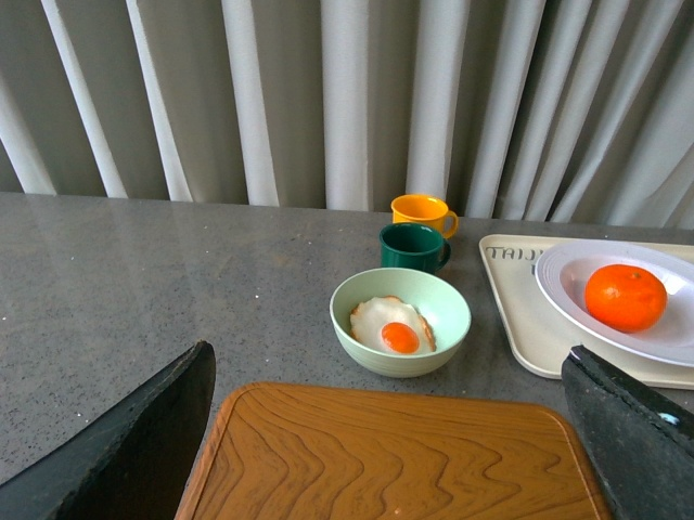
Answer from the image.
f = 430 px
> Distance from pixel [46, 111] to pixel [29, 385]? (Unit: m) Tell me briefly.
Close to 0.492 meters.
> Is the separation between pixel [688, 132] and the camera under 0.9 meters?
Yes.
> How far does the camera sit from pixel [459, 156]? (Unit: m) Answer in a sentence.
That's 0.660 meters.
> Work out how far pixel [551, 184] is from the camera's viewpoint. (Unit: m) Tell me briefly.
0.633 meters.
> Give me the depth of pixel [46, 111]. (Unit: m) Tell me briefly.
About 0.675 meters from the camera.
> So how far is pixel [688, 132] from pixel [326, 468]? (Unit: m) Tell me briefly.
Somewhere around 0.611 meters.
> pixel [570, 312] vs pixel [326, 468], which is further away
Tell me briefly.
Farther: pixel [570, 312]
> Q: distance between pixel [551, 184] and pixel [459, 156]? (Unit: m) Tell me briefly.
About 0.140 meters, straight-line.
